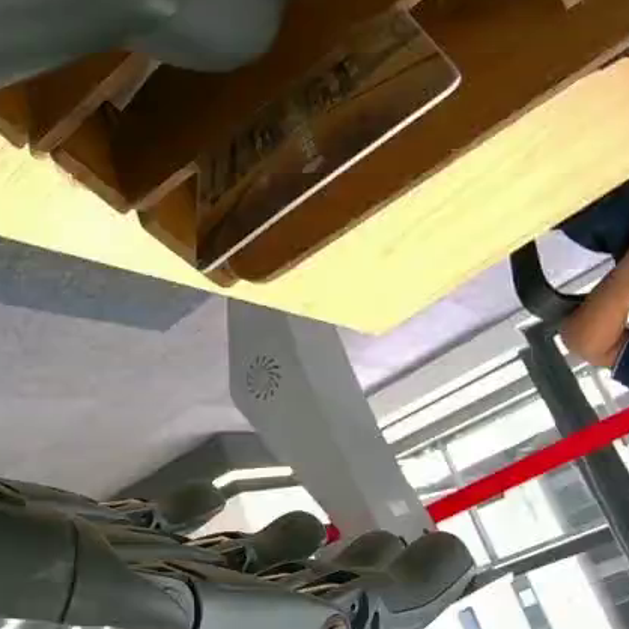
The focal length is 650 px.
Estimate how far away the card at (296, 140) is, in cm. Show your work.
Actual size ≈ 5.3 cm
Edge pixels: (197, 215), (432, 39)
Size in the image = √((432 − 197)² + (215 − 39)²) = 294 px
Distance from the camera = focal length × actual size / size in the image = 650 × 5.3 / 294 = 11.7 cm
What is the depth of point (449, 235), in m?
0.488
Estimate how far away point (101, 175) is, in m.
0.146
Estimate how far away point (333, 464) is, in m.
1.281
